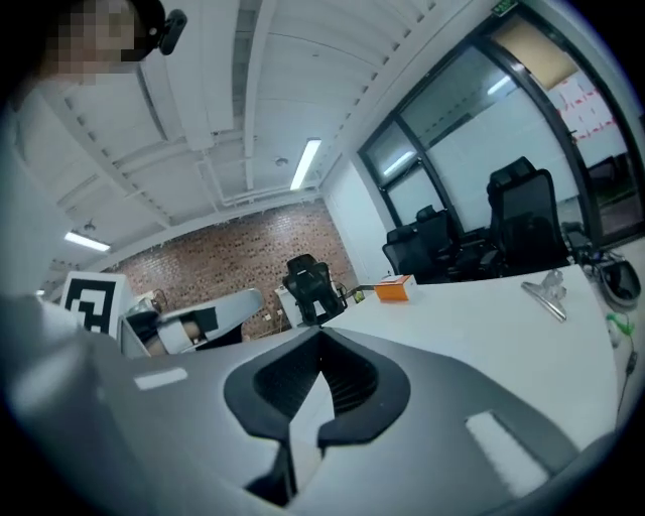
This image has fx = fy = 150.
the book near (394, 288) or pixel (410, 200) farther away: pixel (410, 200)
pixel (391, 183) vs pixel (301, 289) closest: pixel (301, 289)
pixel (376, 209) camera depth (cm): 232
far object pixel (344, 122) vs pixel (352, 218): pixel (352, 218)
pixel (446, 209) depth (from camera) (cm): 160
